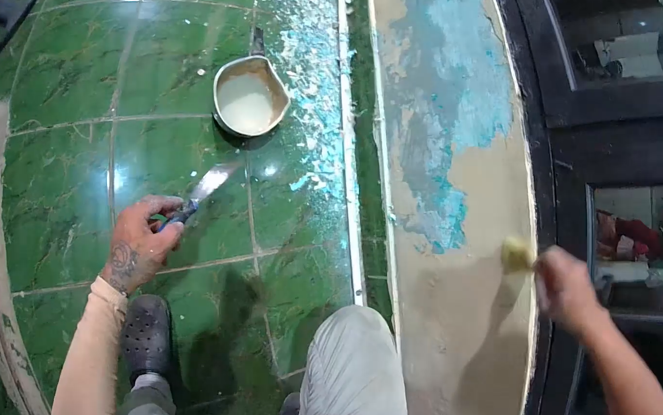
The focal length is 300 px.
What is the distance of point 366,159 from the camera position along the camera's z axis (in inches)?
30.67

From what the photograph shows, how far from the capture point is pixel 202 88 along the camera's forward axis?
0.585 m

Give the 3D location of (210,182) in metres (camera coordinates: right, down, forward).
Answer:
(-0.255, -0.054, 0.588)

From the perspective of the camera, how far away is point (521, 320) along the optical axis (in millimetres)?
439

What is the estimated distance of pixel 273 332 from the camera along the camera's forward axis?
0.650 metres

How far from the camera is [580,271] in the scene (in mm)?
276

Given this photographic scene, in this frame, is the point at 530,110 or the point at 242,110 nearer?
the point at 530,110

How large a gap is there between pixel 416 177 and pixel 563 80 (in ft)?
1.248

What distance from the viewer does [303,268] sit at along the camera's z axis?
0.709 m

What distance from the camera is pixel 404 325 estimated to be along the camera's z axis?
27.65 inches

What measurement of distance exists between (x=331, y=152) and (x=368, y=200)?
0.518 ft

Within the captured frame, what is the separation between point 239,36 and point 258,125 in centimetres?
24.0

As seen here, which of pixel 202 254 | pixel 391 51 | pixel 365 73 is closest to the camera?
pixel 202 254

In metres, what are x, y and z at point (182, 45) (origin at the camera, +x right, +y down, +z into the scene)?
(-0.356, -0.366, 0.549)

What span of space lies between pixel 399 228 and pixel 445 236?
0.433ft

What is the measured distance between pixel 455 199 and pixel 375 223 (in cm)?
25.4

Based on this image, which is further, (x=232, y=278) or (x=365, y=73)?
(x=365, y=73)

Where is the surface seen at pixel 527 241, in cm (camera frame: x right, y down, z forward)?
(33.5, 5.6, 43.5)

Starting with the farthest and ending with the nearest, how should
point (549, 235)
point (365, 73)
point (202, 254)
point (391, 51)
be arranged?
1. point (365, 73)
2. point (391, 51)
3. point (202, 254)
4. point (549, 235)

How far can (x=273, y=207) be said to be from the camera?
26.65 inches

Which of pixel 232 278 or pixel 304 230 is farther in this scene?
pixel 304 230

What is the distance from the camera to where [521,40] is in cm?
41.8

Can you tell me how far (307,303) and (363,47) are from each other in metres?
0.696
